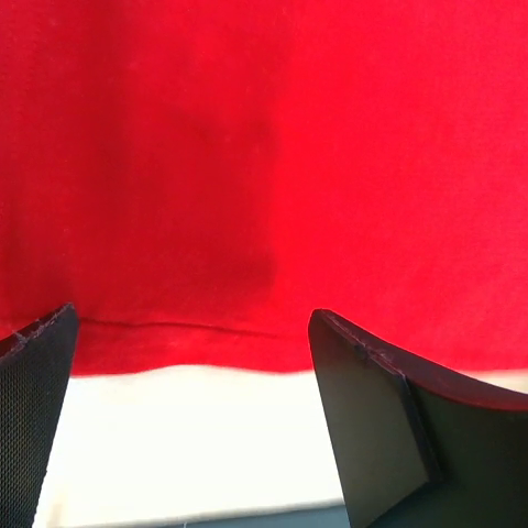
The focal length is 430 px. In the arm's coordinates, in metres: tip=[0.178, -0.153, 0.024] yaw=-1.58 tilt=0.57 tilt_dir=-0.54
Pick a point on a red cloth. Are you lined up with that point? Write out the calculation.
Red cloth: pixel (200, 171)
Spot straight below the gripper: (184, 300)
Gap right in the image ≈ 0.007 m
Gap up in the image ≈ 0.048 m
Image right, in the arm's axes = (cos(yaw), sin(yaw)) = (cos(-1.58), sin(-1.58)) = (-0.009, -1.000)
Image up, in the arm's axes = (-sin(yaw), cos(yaw)) = (1.000, -0.009)
Move = gap right * image right + gap up * image up = 0.007 * (-0.009, -1.000) + 0.048 * (1.000, -0.009) = (0.048, -0.007) m
Goal = tip + move = (0.178, -0.153) + (0.048, -0.007) = (0.226, -0.160) m
Length of the move = sqrt(0.048^2 + (-0.007)^2) = 0.049 m
Lined up (within 0.02 m)? 0.049 >= 0.02, so no
